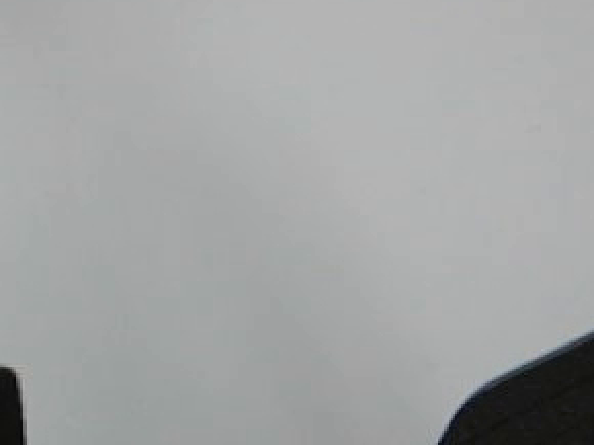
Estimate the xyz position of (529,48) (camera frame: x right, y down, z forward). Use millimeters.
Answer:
(109, -82, 469)

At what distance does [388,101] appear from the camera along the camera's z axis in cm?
45.6

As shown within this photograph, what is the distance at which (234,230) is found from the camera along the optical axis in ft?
1.41

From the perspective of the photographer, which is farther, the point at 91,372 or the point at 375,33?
the point at 375,33

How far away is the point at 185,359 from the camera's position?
40.5cm

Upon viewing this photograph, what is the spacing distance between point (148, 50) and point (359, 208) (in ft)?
0.41

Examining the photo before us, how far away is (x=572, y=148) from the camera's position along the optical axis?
448 millimetres

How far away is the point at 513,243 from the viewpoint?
1.406 ft

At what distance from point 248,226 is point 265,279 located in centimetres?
2.5

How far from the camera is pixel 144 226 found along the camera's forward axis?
1.406 feet

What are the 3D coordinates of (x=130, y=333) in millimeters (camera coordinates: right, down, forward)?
(-67, 44, 409)

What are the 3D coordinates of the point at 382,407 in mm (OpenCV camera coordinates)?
(33, 72, 399)

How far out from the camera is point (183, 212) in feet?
1.42

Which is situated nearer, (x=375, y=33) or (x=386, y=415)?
(x=386, y=415)

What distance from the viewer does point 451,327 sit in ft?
1.35

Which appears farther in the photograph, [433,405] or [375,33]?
[375,33]

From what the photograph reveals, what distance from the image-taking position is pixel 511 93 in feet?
1.51

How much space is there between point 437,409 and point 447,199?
91 millimetres

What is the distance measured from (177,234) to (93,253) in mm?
35

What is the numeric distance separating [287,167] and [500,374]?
12.5cm

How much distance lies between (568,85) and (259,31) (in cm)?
14.5
